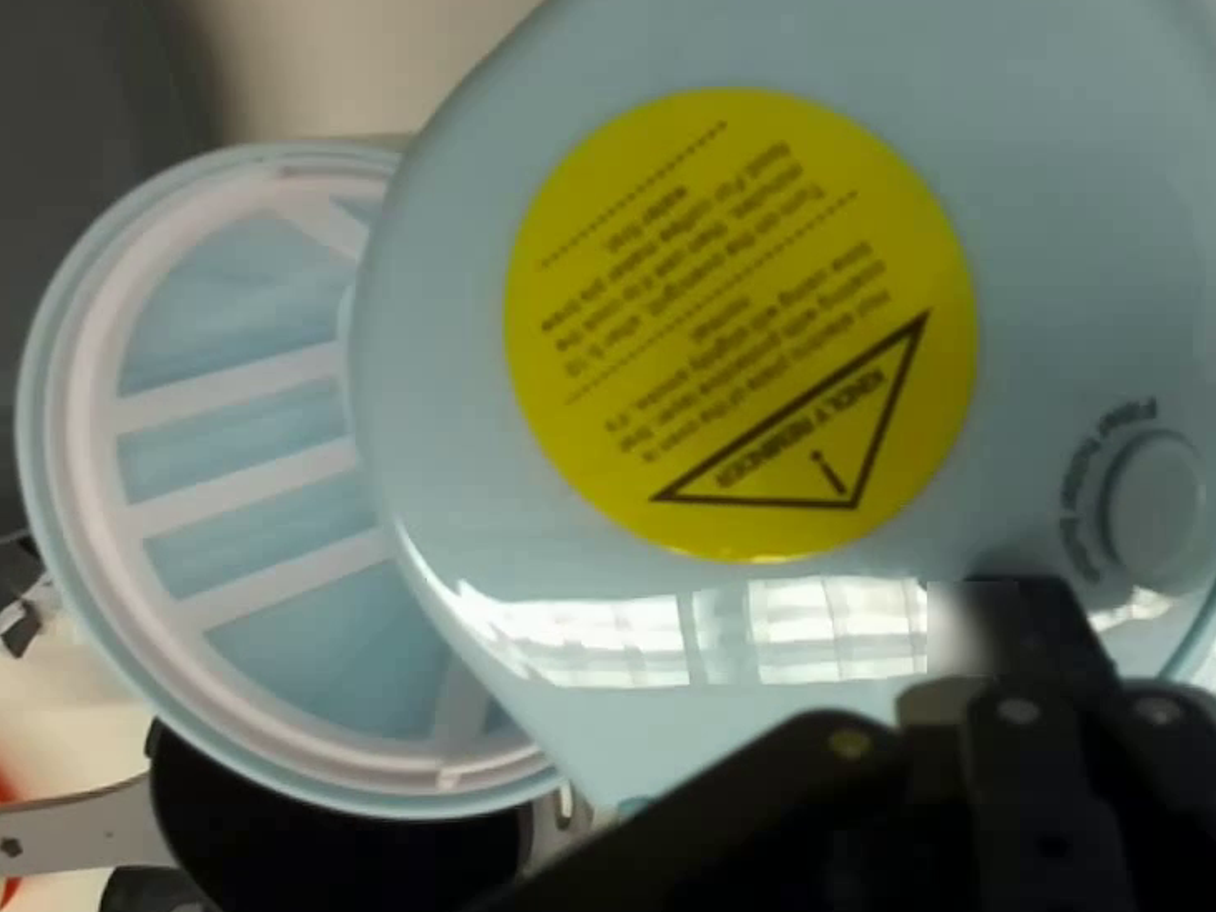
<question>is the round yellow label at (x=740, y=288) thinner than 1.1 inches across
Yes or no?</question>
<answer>No</answer>
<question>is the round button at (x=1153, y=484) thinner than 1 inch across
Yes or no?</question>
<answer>Yes</answer>
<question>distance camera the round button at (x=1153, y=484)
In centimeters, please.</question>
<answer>16.3 centimeters</answer>
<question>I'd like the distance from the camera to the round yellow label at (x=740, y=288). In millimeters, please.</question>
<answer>160 millimeters</answer>
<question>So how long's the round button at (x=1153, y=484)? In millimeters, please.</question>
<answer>22 millimeters</answer>
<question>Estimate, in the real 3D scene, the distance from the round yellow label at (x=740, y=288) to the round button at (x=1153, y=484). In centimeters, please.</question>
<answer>6.1 centimeters</answer>
